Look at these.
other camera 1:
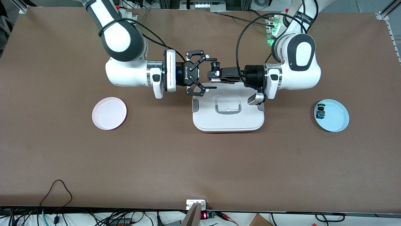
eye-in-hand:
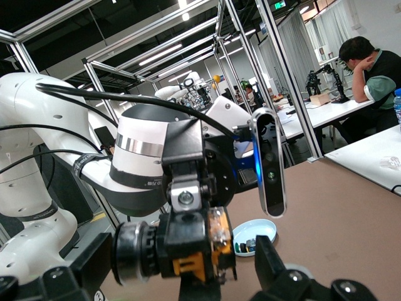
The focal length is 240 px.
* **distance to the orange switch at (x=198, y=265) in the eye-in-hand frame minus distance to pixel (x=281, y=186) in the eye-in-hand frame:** -8.2 cm
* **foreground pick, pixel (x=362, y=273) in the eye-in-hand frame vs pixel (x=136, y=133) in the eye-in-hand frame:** Pixel (x=136, y=133) in the eye-in-hand frame
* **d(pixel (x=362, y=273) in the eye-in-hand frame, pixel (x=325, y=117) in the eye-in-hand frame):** 166.7 cm
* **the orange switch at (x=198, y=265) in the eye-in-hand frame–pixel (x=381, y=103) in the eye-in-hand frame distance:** 226.0 cm
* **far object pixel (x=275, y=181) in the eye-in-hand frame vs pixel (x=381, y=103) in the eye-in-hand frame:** Pixel (x=381, y=103) in the eye-in-hand frame
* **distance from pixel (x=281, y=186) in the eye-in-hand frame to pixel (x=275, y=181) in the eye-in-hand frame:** 0.7 cm
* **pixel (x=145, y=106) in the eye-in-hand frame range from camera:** 28.2 cm
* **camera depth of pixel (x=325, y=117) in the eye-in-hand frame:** 199.0 cm
